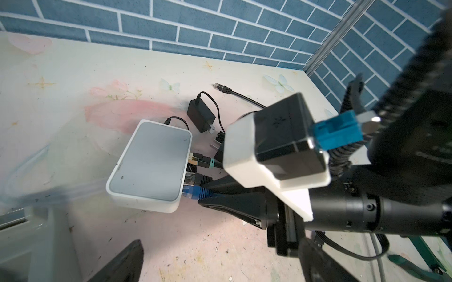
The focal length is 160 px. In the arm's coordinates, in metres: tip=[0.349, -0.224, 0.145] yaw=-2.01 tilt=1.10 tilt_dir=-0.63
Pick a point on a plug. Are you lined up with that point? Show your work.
Plug: pixel (200, 114)
Going straight down, the gripper lands at: (179, 259)
Gap right in the image ~ 0.002 m
Gap up in the image ~ 0.208 m
Image right, in the arm's axes = (cos(yaw), sin(yaw)) = (cos(-2.01), sin(-2.01)) = (-0.425, -0.905)
Image up, in the arm's axes = (-sin(yaw), cos(yaw)) = (0.905, -0.425)
Move = gap right * image right + gap up * image up = 0.002 * (-0.425, -0.905) + 0.208 * (0.905, -0.425) = (0.187, -0.090) m
Target = tip + move = (0.349, -0.224) + (0.187, -0.090) = (0.536, -0.314) m
Distance to move = sqrt(0.187**2 + (-0.090)**2) = 0.208 m
Lined up (within 0.02 m)? 0.208 >= 0.02, so no
